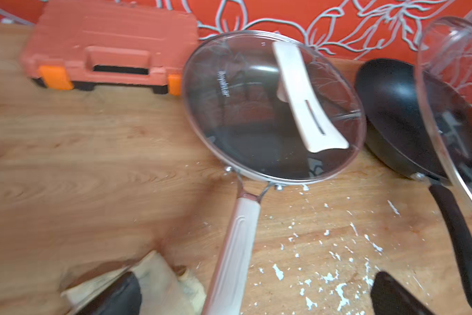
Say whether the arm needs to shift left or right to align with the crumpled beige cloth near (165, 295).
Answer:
Left, judging by the image.
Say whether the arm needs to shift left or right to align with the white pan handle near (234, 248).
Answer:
Left, judging by the image.
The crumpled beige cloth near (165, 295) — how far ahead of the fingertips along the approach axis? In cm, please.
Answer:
10.6 centimeters along the approach axis.
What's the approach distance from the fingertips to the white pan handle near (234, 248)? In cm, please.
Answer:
10.1 centimeters ahead.
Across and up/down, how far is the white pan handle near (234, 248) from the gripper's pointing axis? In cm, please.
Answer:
Move the gripper 1.9 centimeters left and 9.5 centimeters down.
